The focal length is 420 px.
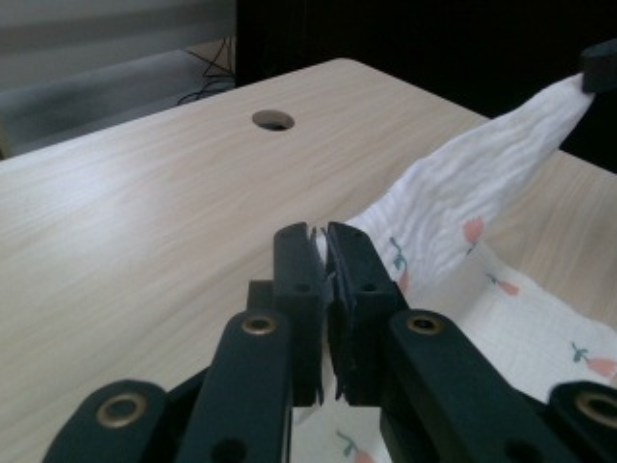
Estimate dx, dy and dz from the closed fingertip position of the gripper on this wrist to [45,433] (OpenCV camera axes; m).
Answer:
(-0.136, 0.096, 0.090)

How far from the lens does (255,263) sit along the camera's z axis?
12.37 inches

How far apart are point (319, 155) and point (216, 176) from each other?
0.114 meters

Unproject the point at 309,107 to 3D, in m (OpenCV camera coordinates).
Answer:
(0.000, -0.153, 0.518)

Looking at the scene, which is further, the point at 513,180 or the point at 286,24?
the point at 286,24

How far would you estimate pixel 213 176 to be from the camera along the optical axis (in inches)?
15.08

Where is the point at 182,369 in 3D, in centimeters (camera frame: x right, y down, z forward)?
(-7.5, 8.2, 24.3)

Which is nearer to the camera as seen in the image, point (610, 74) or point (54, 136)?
point (610, 74)

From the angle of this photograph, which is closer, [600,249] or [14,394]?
[14,394]

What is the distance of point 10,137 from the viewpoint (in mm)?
1373

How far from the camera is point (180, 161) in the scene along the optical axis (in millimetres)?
393

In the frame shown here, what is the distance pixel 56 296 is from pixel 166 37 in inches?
61.47

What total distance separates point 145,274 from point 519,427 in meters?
0.276

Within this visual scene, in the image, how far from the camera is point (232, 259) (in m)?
0.313

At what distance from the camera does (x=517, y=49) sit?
921 millimetres

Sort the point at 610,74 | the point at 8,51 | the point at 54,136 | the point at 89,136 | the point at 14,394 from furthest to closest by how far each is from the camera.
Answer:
the point at 54,136
the point at 8,51
the point at 89,136
the point at 610,74
the point at 14,394

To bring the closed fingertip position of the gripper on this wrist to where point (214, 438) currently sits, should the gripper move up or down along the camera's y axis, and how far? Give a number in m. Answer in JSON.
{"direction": "down", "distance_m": 0.017}

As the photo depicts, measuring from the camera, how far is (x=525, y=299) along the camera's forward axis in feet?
1.099

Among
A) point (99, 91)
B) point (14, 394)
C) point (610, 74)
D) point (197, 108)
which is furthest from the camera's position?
point (99, 91)

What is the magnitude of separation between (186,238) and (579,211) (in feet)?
1.283

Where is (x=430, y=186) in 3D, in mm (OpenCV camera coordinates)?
(61, -23, 216)

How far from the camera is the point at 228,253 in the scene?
0.317m

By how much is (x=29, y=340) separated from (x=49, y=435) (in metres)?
0.062

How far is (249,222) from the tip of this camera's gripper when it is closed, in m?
0.238

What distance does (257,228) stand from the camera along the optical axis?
34.3 centimetres

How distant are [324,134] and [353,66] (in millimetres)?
218

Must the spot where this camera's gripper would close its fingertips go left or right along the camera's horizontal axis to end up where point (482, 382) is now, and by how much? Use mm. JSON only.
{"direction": "right", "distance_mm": 23}
